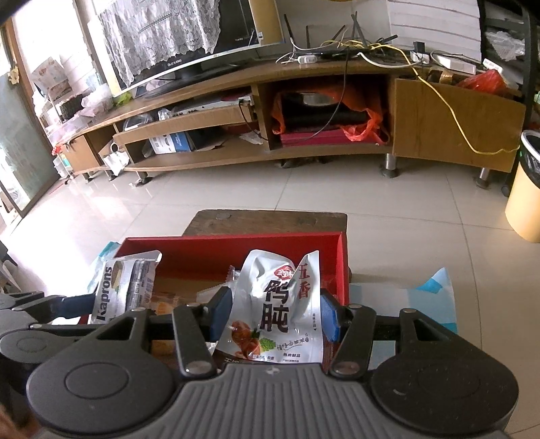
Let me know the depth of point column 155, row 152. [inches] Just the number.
40.8
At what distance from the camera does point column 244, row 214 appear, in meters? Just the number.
0.429
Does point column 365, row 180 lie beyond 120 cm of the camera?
No
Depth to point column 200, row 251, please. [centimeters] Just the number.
29.0
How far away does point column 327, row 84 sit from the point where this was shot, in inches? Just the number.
25.7
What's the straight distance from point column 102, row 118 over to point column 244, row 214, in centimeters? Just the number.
120.1
